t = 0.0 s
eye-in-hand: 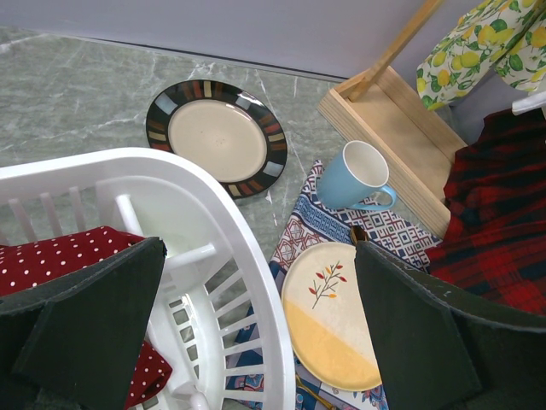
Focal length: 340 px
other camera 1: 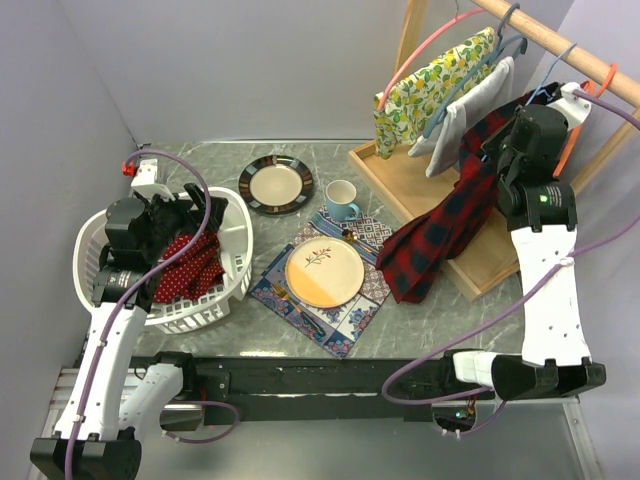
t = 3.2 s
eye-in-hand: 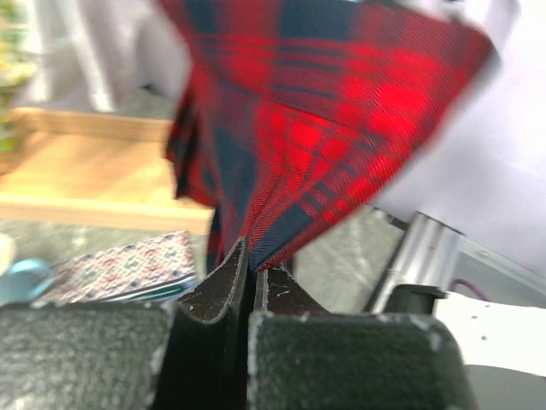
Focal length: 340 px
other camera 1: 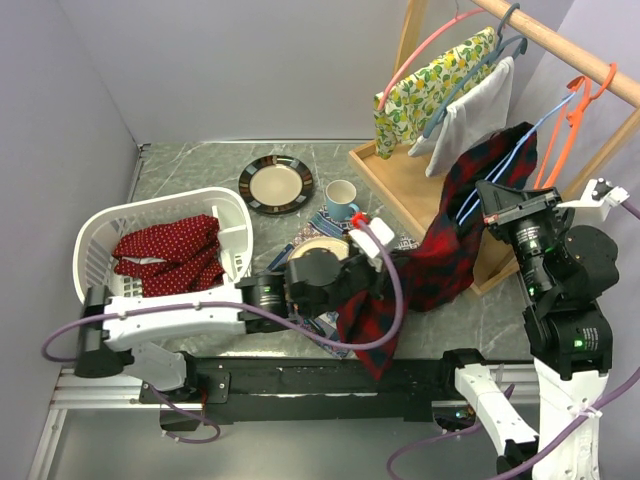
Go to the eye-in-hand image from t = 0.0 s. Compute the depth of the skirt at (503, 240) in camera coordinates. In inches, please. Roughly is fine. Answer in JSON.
{"result_in": 20}
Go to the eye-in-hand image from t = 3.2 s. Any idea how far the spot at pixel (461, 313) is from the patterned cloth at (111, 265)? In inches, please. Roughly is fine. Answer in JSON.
{"result_in": 19}
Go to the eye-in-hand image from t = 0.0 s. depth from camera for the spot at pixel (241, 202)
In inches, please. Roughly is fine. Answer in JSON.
{"result_in": 20}
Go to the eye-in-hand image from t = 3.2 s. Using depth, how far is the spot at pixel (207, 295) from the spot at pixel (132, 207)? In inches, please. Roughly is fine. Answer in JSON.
{"result_in": 19}
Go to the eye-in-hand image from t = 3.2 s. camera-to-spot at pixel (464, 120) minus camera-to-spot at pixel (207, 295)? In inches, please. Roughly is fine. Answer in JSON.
{"result_in": 17}
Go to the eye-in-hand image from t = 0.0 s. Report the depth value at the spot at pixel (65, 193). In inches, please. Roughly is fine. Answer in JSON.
{"result_in": 12}
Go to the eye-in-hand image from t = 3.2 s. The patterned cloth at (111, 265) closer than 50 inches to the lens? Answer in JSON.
{"result": true}
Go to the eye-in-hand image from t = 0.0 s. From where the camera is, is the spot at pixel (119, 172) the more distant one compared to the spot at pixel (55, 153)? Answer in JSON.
{"result": false}
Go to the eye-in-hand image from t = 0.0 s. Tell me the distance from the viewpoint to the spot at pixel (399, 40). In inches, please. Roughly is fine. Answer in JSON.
{"result_in": 24}
